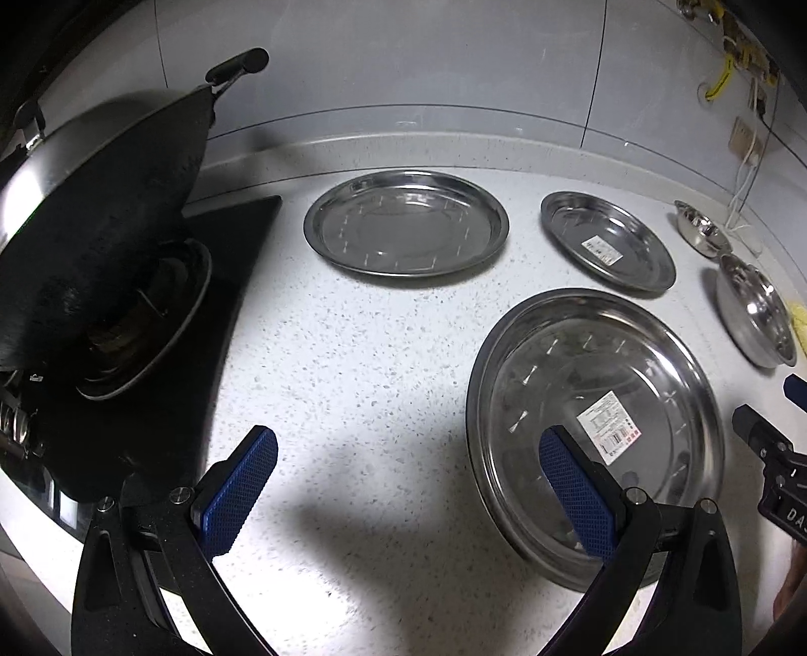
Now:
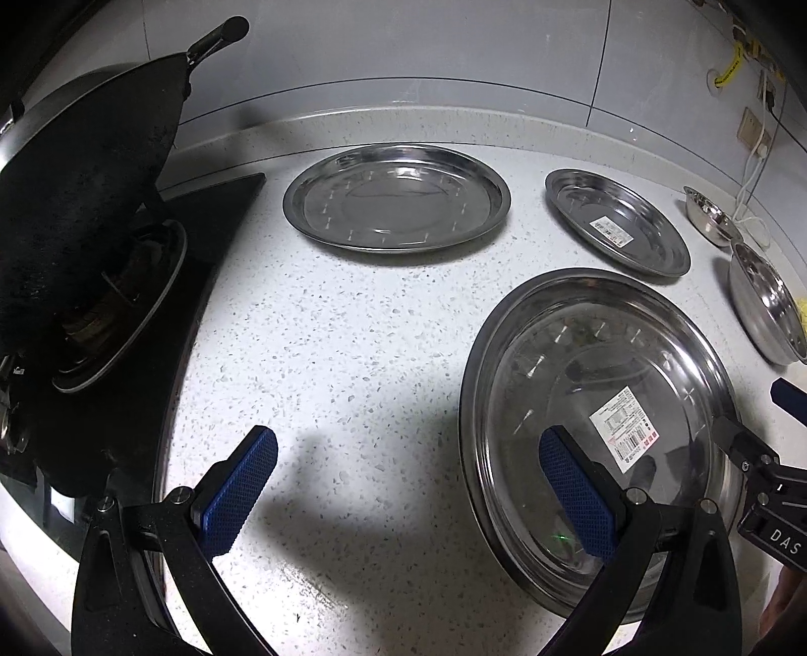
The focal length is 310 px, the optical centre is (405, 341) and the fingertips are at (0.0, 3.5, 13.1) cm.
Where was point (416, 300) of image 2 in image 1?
[427, 319]
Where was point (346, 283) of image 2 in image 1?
[365, 303]
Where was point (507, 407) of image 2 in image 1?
[506, 410]
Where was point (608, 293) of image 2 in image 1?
[595, 310]
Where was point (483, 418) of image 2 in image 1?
[486, 419]
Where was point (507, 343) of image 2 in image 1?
[506, 355]
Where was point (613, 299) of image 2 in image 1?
[600, 314]
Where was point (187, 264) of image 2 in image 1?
[214, 283]
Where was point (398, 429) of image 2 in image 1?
[414, 428]
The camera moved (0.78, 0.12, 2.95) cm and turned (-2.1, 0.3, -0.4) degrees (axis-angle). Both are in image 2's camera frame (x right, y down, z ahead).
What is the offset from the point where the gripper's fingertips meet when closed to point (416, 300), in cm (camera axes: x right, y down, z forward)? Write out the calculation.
Match in image 1: (427, 319)
Lens distortion: small
Corrected for the turn = (427, 319) rotated by (2.1, -0.3, 0.4) degrees = (426, 308)
Parallax in x = 426 - 416 = 10 px
Pixels from centre = 426 - 405 = 21 px
Depth = (focal length * move right - pixels from centre * move ahead) / parallax = (310 * 0.78 - 21 * 2.95) / 10 = (241.8 - 61.95) / 10 = 179.85 / 10 = 18.0 cm
Right of the camera = (x - centre x) * depth / focal length = (416 - 405) * 18.0 / 310 = 0.6 cm
Down from the camera = (y - centre y) * depth / focal length = (300 - 341) * 18.0 / 310 = -2.4 cm
Offset = (right, down, depth) - fingertips = (0.6, -2.4, 18.0) - (0.0, 3.5, 13.1) = (0.6, -5.9, 4.9) cm
Between the fingers? no
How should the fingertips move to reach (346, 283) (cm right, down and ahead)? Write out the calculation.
Match in image 1: (365, 303)
Lens distortion: too large to triangulate
Depth by eye ~ 19.6 cm
Right of the camera ~ -3.8 cm
Down from the camera ~ -3.8 cm
Offset = (right, down, depth) - fingertips = (-3.8, -3.8, 19.6) - (0.0, 3.5, 13.1) = (-3.8, -7.3, 6.5) cm
Between the fingers? no
